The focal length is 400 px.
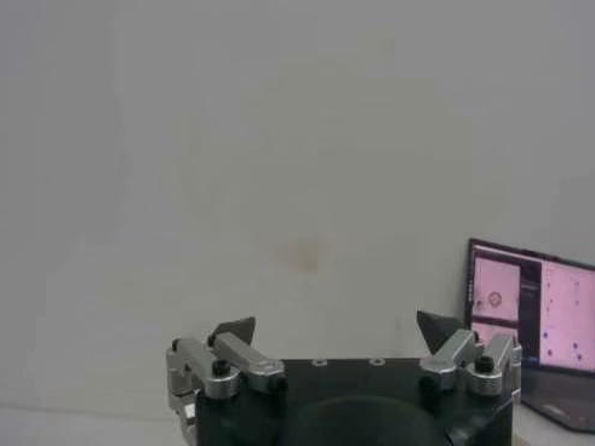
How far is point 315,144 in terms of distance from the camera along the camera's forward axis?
2.436 ft

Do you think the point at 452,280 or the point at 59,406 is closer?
the point at 59,406

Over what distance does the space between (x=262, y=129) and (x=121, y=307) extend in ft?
1.266

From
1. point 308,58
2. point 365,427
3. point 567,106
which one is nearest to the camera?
point 365,427

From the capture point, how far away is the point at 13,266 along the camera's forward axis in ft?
2.142

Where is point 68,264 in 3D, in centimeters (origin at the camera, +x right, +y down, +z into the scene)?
(-37.0, 6.8, 66.4)

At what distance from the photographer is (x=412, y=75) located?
0.785 meters

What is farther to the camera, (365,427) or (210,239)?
(210,239)

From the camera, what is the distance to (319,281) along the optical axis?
2.408 feet

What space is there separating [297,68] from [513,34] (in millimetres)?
489

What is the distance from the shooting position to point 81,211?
26.54 inches

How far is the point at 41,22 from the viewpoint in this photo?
68.0 cm

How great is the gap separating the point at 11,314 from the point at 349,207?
0.581m

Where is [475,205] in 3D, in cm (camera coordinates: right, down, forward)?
(36.7, -3.6, 80.0)

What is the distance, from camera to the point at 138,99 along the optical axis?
694 millimetres

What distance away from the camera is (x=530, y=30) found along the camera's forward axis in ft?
2.769

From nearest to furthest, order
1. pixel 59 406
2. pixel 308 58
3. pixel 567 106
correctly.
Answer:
pixel 59 406 → pixel 308 58 → pixel 567 106

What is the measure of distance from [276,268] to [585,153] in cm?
74.0

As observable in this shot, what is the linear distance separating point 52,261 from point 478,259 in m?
0.767

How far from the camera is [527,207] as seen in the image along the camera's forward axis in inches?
32.41

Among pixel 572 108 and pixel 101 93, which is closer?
pixel 101 93

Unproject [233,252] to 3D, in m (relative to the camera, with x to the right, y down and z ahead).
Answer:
(-0.111, 0.052, 0.708)

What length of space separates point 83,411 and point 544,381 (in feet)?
2.645
